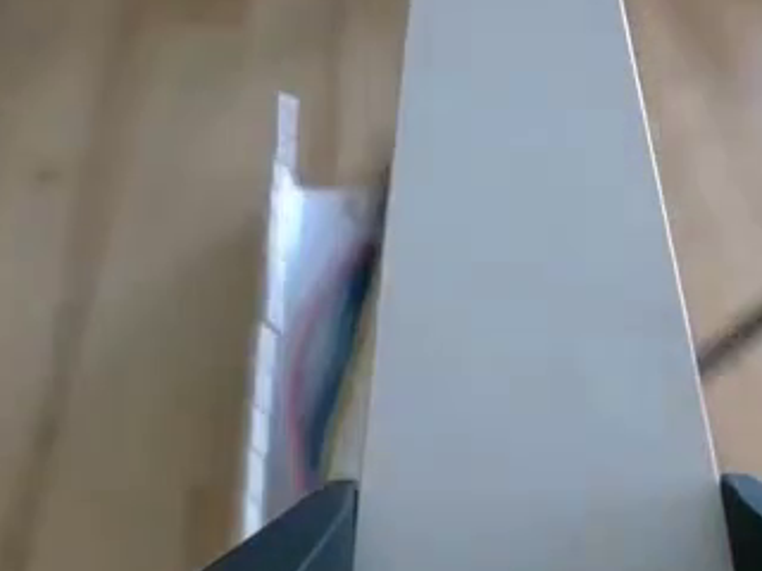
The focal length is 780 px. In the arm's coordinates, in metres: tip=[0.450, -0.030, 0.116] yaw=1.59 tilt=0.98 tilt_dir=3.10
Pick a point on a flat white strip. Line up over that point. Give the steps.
Flat white strip: pixel (532, 386)
Spot straight below the gripper: (546, 519)
Error right in the image ≈ -0.003 m
Error up in the image ≈ 0.014 m
Image right, in the arm's axes = (cos(yaw), sin(yaw)) = (cos(1.59), sin(1.59)) = (-0.019, 1.000)
Image up, in the arm's axes = (-sin(yaw), cos(yaw)) = (-1.000, -0.019)
Move = error right · image right + error up · image up = -0.003 · (-0.019, 1.000) + 0.014 · (-1.000, -0.019) = (-0.014, -0.003) m
Target = tip + move = (0.450, -0.030) + (-0.014, -0.003) = (0.436, -0.033) m
Length of the move = √((-0.014)² + (-0.003)²) = 0.014 m
Lined up already (within 0.02 m)? 0.014 < 0.02, so yes
